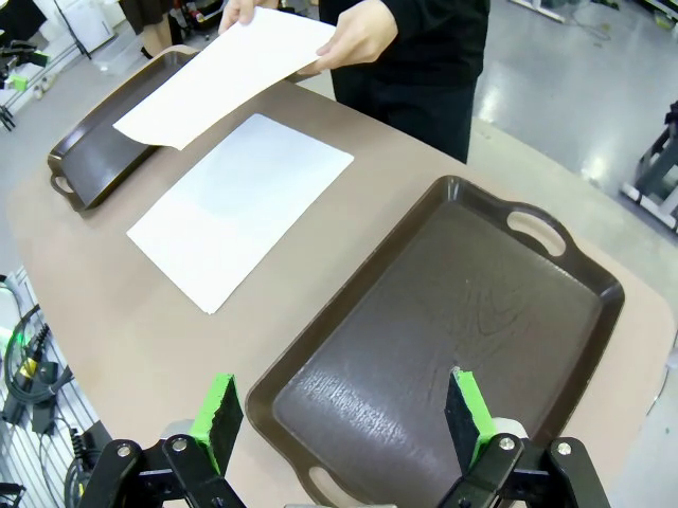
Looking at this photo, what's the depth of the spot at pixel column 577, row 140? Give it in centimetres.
about 159 cm
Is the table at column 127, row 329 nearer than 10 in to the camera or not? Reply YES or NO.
NO
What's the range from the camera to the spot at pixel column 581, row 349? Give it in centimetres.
about 37 cm
